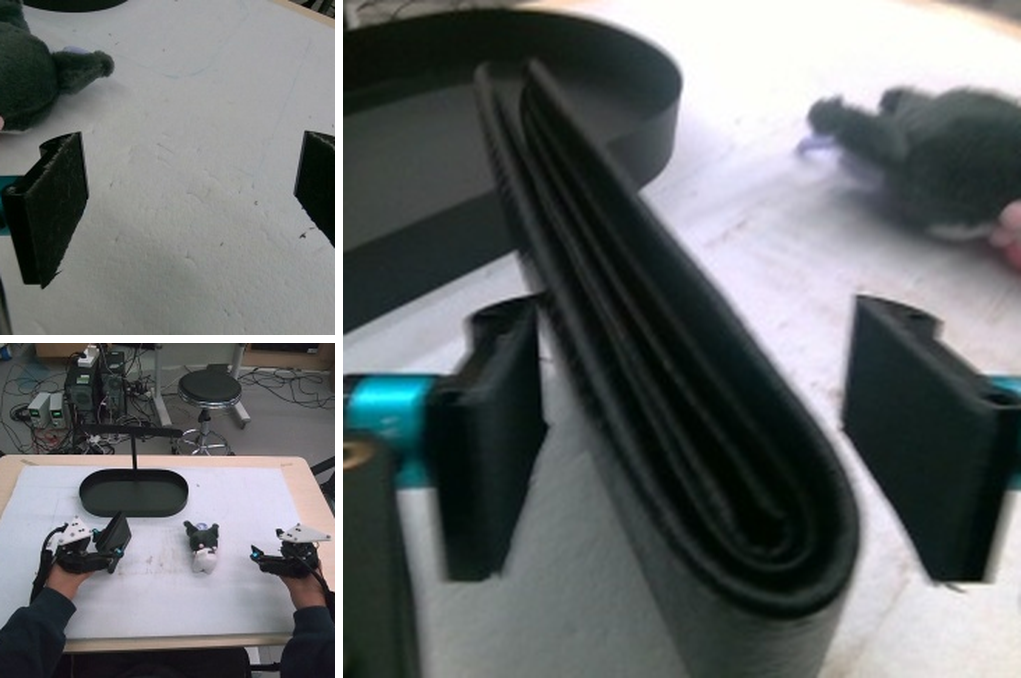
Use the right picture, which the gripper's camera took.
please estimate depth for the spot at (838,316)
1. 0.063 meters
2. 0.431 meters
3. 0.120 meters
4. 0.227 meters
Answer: 4. 0.227 meters
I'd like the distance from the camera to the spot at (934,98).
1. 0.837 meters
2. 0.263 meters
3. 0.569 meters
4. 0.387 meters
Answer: 2. 0.263 meters
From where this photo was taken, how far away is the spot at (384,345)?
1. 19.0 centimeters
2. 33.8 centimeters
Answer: 1. 19.0 centimeters
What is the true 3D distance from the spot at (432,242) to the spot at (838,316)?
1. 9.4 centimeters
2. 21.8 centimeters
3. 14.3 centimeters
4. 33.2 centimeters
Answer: 3. 14.3 centimeters
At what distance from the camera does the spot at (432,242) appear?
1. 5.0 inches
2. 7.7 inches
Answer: 2. 7.7 inches
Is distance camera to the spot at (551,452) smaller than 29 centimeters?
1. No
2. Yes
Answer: 2. Yes
